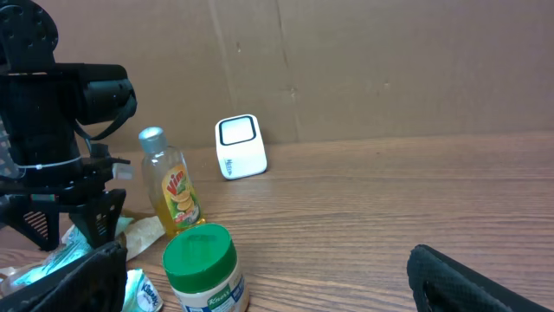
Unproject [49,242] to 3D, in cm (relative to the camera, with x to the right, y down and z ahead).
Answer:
(-28.1, 10.9, 34.7)

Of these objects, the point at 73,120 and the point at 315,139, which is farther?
the point at 315,139

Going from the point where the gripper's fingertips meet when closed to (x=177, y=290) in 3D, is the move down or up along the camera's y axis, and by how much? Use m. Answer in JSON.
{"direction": "down", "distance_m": 0.086}

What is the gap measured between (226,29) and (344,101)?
0.953ft

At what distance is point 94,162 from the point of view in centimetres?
32.2

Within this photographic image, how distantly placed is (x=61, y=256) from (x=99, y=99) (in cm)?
19.8

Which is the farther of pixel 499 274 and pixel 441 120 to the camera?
pixel 441 120

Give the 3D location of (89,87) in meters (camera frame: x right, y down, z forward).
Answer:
(-0.200, -0.073, 0.301)

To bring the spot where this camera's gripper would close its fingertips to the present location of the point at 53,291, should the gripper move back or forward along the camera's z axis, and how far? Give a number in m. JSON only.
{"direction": "back", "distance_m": 0.031}

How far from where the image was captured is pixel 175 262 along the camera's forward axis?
0.253 meters

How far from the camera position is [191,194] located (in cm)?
39.5

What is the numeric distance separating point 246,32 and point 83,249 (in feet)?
1.548

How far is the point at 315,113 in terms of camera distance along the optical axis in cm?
61.2

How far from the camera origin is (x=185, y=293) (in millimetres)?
245

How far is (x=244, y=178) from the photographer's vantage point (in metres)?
0.545

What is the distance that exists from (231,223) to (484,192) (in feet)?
1.180

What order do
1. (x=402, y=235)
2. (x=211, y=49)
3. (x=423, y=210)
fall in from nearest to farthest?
(x=402, y=235), (x=423, y=210), (x=211, y=49)

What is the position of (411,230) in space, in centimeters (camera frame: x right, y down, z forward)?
(16.9, 9.4, 34.4)

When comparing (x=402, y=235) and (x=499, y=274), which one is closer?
(x=499, y=274)

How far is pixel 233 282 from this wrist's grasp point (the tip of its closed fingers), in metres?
0.189

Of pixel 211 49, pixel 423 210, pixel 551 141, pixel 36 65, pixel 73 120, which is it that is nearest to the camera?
pixel 36 65

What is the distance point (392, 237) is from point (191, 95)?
54.7 centimetres

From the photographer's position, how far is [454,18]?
46.6cm

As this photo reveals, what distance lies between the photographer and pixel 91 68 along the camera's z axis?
1.004ft

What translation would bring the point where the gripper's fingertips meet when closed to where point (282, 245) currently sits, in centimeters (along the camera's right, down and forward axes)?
(1.1, 8.3, 26.8)

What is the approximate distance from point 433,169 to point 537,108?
0.753ft

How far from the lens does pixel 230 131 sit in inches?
22.32
